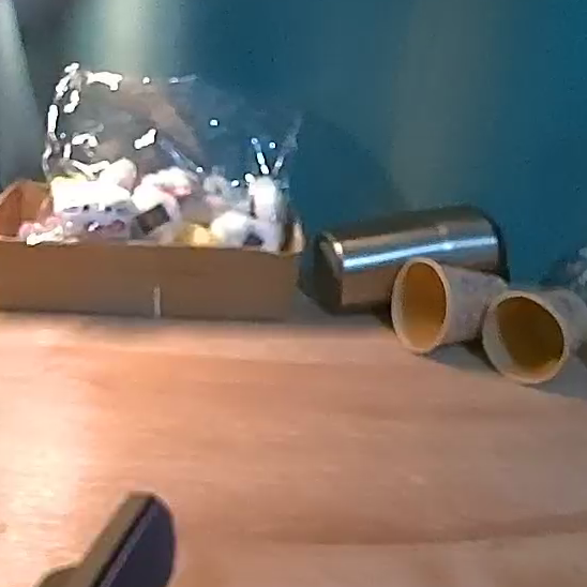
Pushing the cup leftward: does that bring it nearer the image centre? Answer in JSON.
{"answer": "yes"}

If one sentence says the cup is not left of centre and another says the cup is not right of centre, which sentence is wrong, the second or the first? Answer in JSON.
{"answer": "the second"}

